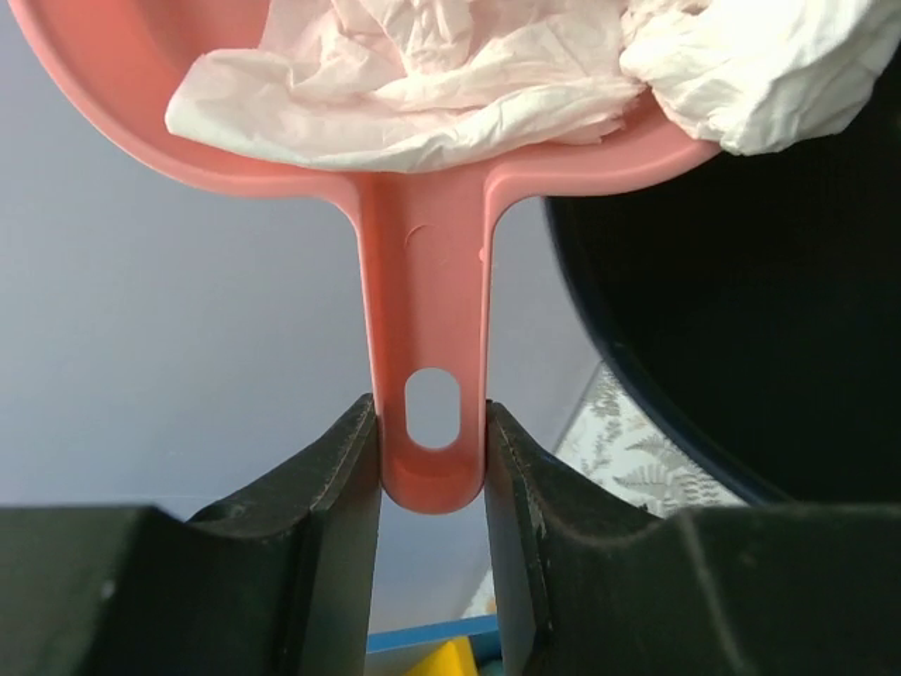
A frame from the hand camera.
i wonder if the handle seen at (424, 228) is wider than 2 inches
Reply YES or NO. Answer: NO.
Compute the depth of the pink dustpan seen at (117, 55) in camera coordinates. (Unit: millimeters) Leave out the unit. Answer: 102
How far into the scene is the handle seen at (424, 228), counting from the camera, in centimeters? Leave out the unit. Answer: 11.0
